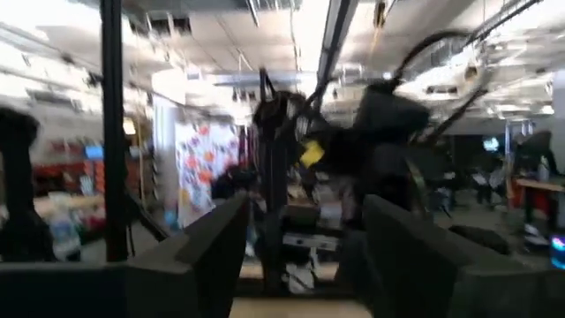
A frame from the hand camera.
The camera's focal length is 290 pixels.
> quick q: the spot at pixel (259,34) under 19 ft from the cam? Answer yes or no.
yes
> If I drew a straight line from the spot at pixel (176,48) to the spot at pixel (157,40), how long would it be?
about 1.0 ft
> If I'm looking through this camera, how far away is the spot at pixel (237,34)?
about 12.5 ft
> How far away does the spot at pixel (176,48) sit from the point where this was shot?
about 14.0 ft
